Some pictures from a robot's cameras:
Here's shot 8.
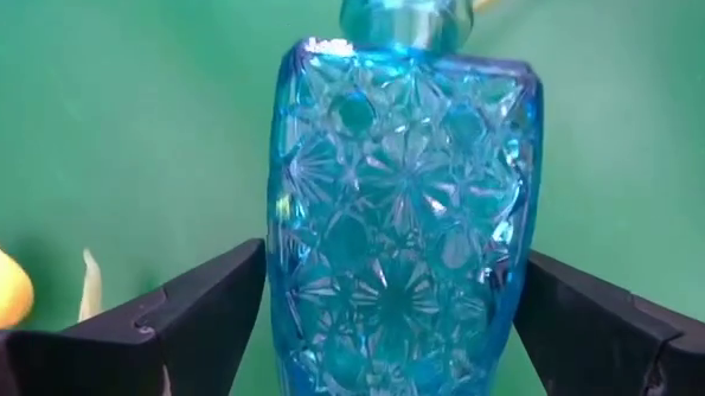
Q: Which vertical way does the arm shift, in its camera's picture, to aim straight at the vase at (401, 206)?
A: Needs to go up.
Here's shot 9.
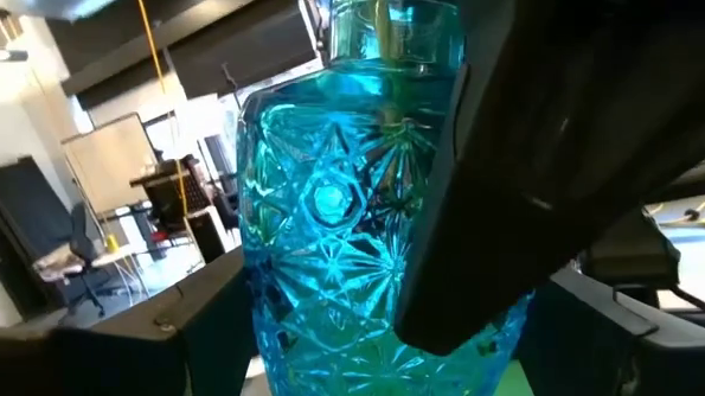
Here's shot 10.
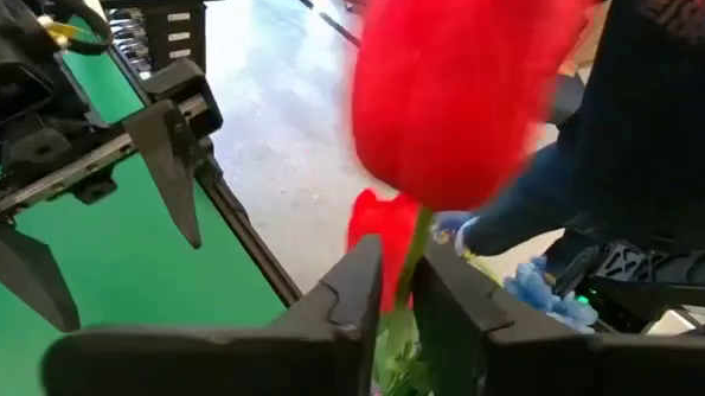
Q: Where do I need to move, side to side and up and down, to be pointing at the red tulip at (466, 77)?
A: I'd say 0.9 centimeters right and 5.1 centimeters up.
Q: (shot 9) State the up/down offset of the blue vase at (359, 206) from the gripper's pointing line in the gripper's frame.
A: Moving 2.6 centimeters up aligns it.
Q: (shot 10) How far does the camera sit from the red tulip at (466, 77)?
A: Approximately 6.4 centimeters.
